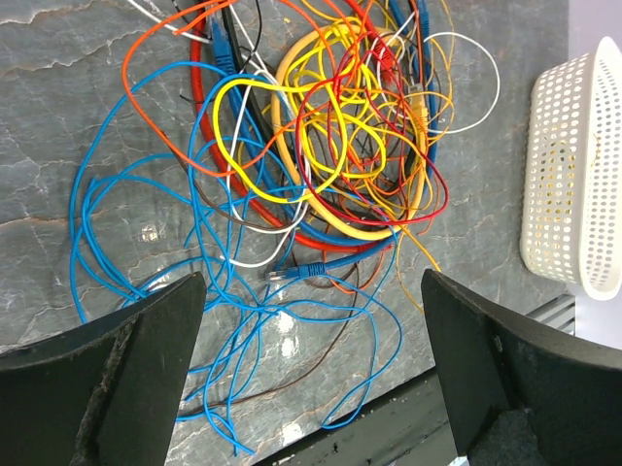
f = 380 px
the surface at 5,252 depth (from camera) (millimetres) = 175
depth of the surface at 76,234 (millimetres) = 191
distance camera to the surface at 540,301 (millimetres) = 616
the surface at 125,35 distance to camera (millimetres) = 204
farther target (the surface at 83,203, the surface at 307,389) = surface at 307,389
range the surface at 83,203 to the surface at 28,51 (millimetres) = 74
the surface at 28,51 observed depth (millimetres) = 178
